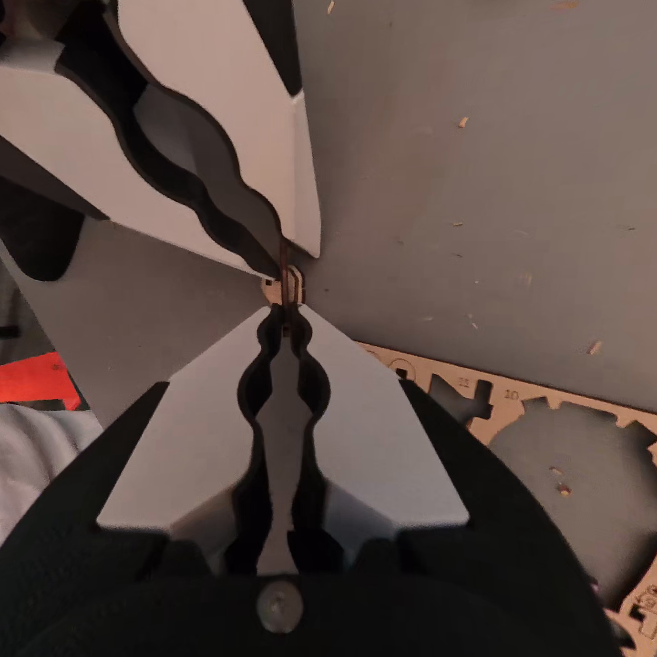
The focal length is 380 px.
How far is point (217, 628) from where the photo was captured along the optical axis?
0.150 feet

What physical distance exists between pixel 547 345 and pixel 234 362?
9.1cm

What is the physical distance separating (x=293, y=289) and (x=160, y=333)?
10.4 cm

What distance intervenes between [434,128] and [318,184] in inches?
1.79

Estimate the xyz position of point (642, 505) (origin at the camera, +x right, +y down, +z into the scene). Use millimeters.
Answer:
(83, 48, 112)

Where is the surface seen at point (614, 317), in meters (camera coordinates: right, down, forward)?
(0.075, -0.003, 0.113)

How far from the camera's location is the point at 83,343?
0.263m

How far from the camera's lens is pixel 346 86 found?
0.476 feet

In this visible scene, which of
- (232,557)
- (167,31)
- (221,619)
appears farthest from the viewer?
(232,557)

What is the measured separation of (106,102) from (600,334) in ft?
0.457

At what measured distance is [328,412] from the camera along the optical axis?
0.086 meters

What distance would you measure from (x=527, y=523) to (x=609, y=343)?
0.069 metres

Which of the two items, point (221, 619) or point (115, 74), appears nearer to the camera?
point (221, 619)

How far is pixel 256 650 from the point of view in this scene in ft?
0.146

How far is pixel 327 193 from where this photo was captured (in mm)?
153

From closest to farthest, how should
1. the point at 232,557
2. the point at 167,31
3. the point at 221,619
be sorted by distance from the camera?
the point at 221,619 → the point at 167,31 → the point at 232,557

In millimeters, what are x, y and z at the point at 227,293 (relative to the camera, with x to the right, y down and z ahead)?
(-51, -17, 185)

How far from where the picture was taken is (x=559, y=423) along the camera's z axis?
121 millimetres

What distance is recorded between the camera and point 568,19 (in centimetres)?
11.2

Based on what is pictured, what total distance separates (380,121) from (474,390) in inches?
3.82

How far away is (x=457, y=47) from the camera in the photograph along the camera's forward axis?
0.126 m
